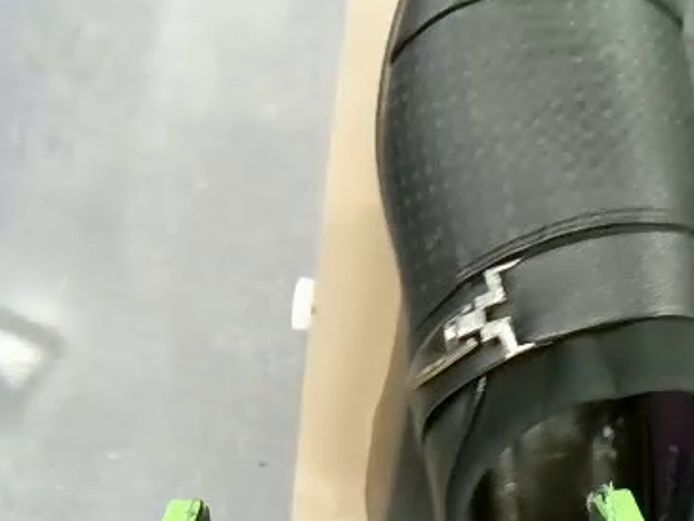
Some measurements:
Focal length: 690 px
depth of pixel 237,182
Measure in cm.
~119.9 centimetres
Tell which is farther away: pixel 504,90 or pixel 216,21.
Pixel 216,21
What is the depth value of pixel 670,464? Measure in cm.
~17.4 centimetres
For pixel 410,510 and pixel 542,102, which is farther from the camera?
Pixel 410,510
